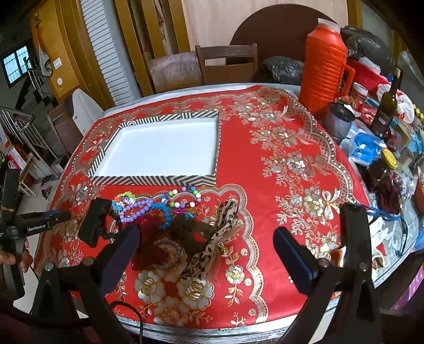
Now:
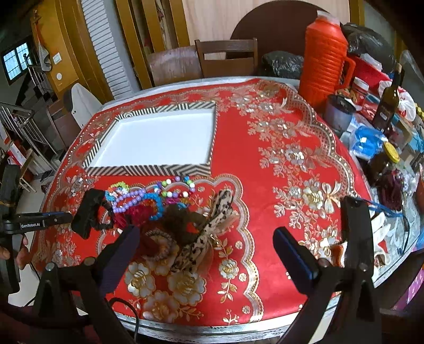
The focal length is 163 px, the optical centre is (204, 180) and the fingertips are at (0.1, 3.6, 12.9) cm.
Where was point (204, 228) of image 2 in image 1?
[212, 237]
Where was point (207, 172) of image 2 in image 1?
[212, 182]
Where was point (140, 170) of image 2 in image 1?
[147, 180]
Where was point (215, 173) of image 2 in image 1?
[220, 183]
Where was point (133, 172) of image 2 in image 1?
[139, 182]
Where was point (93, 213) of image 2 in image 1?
[101, 222]
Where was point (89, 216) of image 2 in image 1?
[96, 225]
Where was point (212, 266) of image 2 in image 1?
[219, 272]
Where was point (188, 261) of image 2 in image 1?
[198, 269]
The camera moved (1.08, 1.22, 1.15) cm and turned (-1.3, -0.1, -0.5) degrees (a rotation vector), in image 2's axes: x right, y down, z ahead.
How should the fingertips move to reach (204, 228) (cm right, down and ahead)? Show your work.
In image 1: (212, 237)
Lens distortion: small
With the camera's turn undone = (212, 237) rotated by (1.3, 0.1, 0.5) degrees = (212, 233)
Shift in x = 212 − 204 = 8 px, too small to triangulate
Estimated depth ≈ 22.9 cm
Right of the camera ≈ 0.0 cm
Down from the camera ≈ 7.0 cm
From the fingertips = (right, down, depth) − fingertips = (0.0, 7.0, 22.9) − (0.1, 3.6, 12.9) = (-0.1, 3.4, 10.0) cm
Would the fingertips close on that exact spot? no
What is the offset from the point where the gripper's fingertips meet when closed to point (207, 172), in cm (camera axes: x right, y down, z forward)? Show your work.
In image 1: (212, 182)
Lens distortion: small
With the camera's turn undone = (212, 182) rotated by (1.3, 0.1, 0.5) degrees = (212, 178)
Shift in y = 178 − 172 = 6 px, too small to triangulate
Estimated depth ≈ 29.5 cm
Right of the camera ≈ 0.5 cm
Down from the camera ≈ -1.6 cm
From the fingertips = (right, down, depth) − fingertips = (0.5, -1.6, 29.5) − (0.1, 3.6, 12.9) = (0.4, -5.2, 16.6) cm
Would the fingertips close on that exact spot? no
